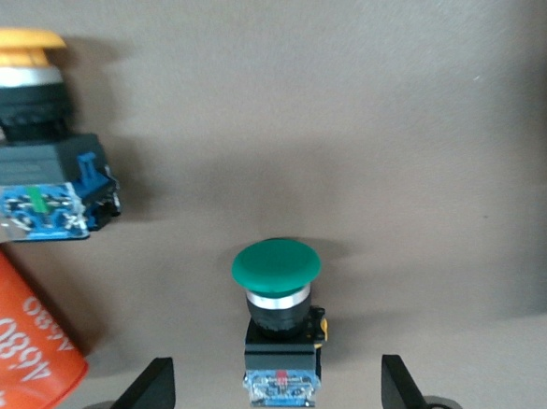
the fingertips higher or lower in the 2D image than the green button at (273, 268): lower
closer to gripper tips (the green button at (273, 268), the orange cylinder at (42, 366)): green button
